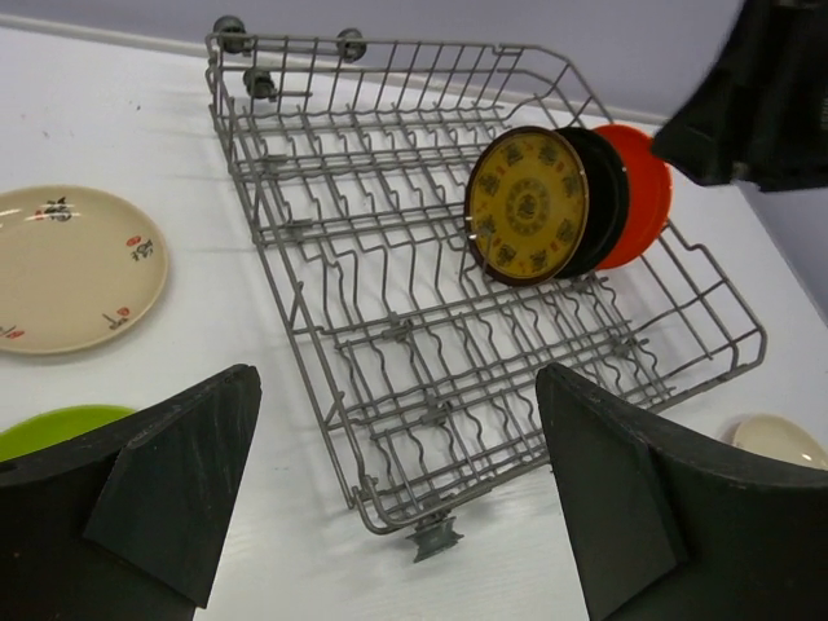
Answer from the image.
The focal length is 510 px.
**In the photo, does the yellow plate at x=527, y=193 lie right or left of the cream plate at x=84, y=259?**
Right

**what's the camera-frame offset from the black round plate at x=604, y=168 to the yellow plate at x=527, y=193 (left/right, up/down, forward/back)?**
0.068 m left / 0.019 m down / 0.016 m forward

